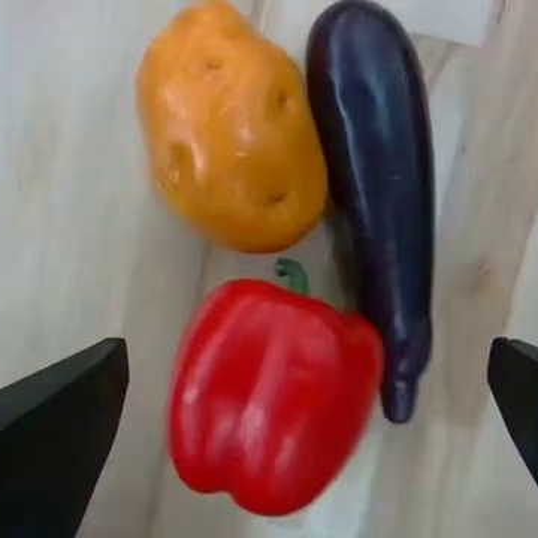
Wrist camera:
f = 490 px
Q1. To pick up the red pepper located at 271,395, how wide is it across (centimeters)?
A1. It measures about 6.4 centimeters.

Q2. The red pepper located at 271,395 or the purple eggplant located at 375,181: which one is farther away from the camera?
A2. The purple eggplant, I'd say.

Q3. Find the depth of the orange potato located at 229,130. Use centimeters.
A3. The camera is 16.0 centimeters from the orange potato located at 229,130.

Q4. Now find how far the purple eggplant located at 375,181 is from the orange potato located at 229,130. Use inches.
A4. I get 2.3 inches.

